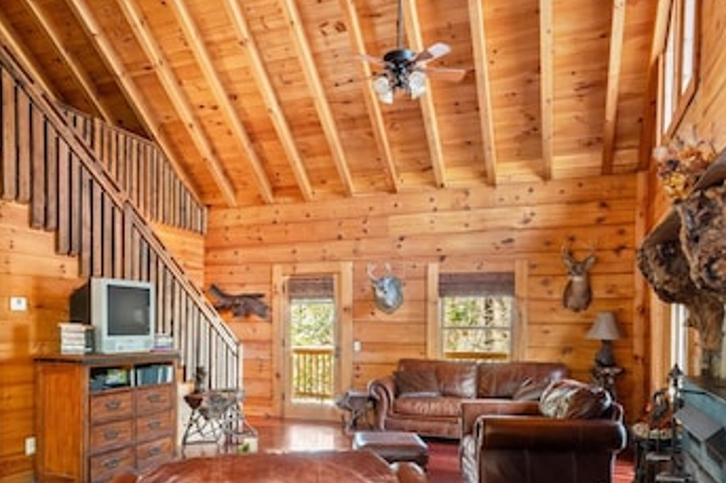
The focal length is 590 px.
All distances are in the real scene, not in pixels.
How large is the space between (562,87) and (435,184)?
1.80m

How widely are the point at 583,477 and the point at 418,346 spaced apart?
3.76 meters

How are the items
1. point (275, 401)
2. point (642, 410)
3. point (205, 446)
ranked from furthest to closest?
point (275, 401) → point (642, 410) → point (205, 446)

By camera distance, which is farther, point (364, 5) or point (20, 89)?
point (364, 5)

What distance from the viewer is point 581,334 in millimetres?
7093

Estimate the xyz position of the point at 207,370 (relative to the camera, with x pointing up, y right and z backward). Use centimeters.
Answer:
(-144, -172, -628)

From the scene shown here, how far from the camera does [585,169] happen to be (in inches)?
288

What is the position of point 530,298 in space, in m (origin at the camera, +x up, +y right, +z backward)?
(-0.73, 1.98, -7.31)

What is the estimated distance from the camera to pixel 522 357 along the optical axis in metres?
7.20

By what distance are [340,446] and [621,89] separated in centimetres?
460

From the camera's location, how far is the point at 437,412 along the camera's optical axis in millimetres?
6441

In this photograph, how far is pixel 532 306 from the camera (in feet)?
23.9

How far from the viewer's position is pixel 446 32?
622 cm

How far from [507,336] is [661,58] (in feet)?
10.8

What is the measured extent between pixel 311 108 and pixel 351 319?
8.97 feet

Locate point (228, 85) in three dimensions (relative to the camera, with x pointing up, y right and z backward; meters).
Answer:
(1.77, -1.58, -7.02)

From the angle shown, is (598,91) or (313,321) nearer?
(598,91)

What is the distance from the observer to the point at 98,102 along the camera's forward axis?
7.35m

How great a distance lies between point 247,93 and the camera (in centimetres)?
709

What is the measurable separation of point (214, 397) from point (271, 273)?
11.3ft

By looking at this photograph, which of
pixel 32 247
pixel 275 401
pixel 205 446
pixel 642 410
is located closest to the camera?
pixel 32 247

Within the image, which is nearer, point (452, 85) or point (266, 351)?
point (452, 85)

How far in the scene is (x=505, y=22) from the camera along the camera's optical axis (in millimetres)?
6114
